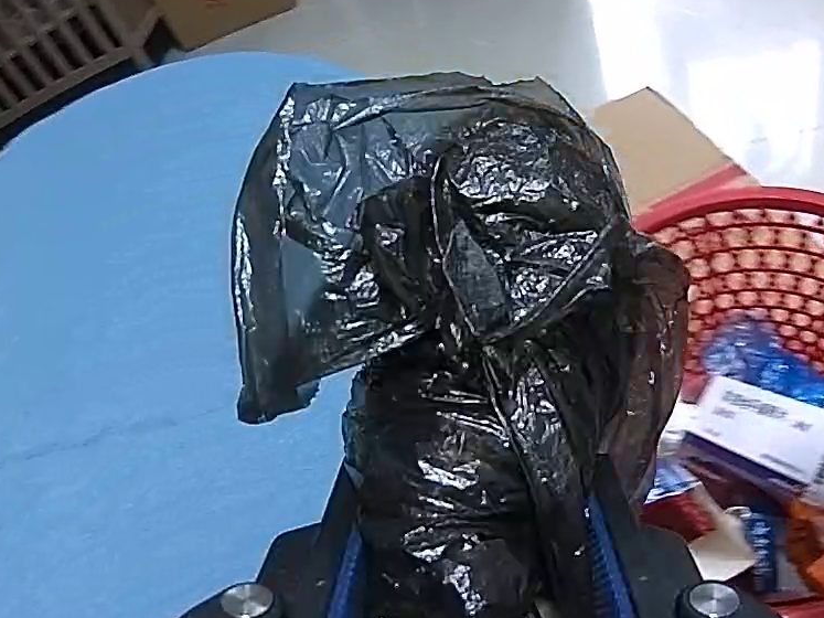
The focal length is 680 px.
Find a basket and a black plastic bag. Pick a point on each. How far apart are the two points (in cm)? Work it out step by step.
Basket: pixel (768, 253), depth ≈ 37.3 cm
Black plastic bag: pixel (437, 233), depth ≈ 9.4 cm
Difference across the image ≈ 18.2 cm
Depth difference = 37.3 - 9.4 = 27.9 cm
Total distance = √(difference across the image² + depth difference²) = √(18.2² + 27.9²) = 33.3 cm
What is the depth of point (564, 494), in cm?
9.4
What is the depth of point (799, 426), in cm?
30.4
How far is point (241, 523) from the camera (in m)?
0.270
